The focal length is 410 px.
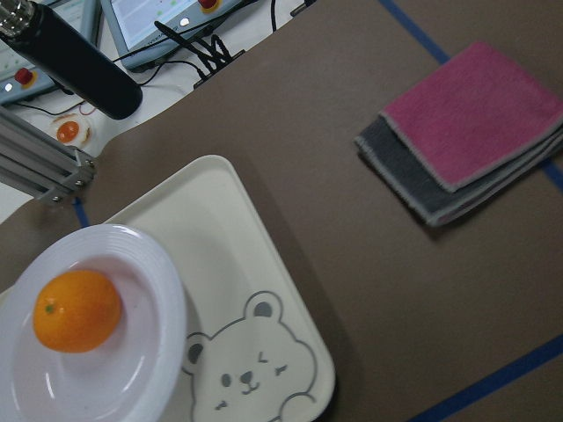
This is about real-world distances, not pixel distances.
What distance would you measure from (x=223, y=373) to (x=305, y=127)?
0.784ft

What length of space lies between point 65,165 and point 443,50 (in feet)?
1.362

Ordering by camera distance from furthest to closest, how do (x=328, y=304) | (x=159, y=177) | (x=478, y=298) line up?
(x=159, y=177) > (x=328, y=304) > (x=478, y=298)

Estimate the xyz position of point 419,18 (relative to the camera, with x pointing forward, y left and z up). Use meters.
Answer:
(0.408, -0.139, 0.193)

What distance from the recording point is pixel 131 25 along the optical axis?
645mm

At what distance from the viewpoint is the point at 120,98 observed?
1.873 ft

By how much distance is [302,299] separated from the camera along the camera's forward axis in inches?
13.56

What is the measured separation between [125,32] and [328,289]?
55.5 centimetres

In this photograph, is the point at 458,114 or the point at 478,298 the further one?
the point at 458,114

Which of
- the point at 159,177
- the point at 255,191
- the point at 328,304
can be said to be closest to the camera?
the point at 328,304

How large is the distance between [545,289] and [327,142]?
21.4 cm

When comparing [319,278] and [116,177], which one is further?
[116,177]

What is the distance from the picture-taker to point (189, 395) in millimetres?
343

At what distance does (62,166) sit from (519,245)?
456 mm

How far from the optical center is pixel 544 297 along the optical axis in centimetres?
29.4

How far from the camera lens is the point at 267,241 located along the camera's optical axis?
0.365m

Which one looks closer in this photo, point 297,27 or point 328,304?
point 328,304

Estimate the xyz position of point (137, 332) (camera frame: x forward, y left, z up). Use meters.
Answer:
(0.339, 0.120, -0.103)

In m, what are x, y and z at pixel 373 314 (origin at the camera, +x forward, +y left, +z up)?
(0.324, -0.073, -0.084)

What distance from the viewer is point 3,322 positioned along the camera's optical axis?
14.82 inches

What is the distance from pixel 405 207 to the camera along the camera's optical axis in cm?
34.4

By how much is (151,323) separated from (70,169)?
0.226 m

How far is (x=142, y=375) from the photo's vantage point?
324 mm
